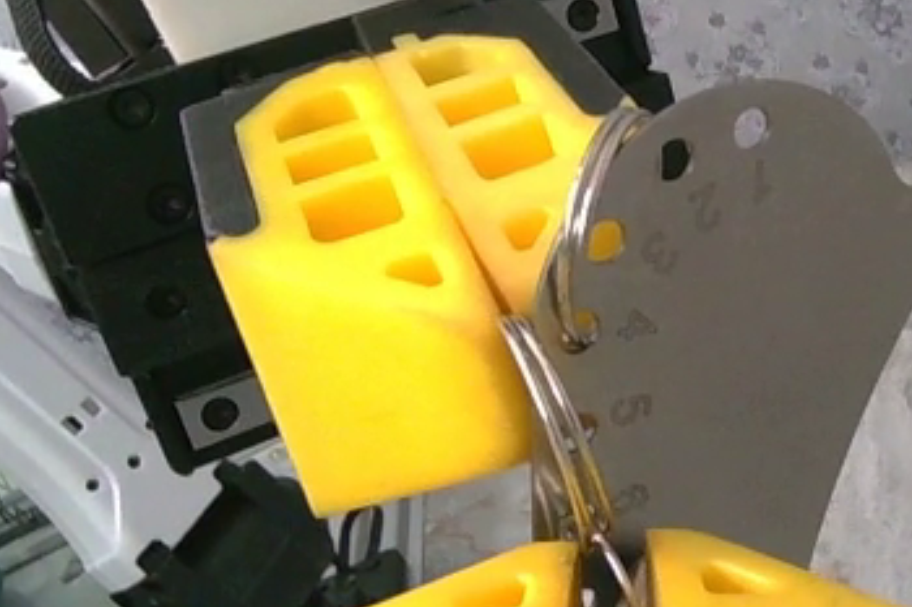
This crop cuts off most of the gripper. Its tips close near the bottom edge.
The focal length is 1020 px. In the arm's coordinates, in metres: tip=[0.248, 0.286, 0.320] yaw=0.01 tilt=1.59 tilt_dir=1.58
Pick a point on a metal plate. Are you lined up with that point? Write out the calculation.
Metal plate: at (769, 274)
Going straight down, the gripper lands at: (614, 584)
Offset right in the picture ≈ 0.022 m
Offset up in the picture ≈ 0.025 m
Picture right, in the arm's axes = (cos(yaw), sin(yaw)) = (cos(0.01), sin(0.01)) = (1.000, 0.010)
Picture up, in the arm's axes = (-sin(yaw), cos(yaw)) = (-0.010, 1.000)
Move = offset right × picture right + offset up × picture up = 0.022 × (1.000, 0.010) + 0.025 × (-0.010, 1.000) = (0.022, 0.025) m
Goal = tip + move = (0.248, 0.286) + (0.022, 0.025) = (0.270, 0.311) m
Length of the move = √(0.022² + 0.025²) = 0.033 m
Lined up (within 0.02 m)? 0.033 ≥ 0.02, so no
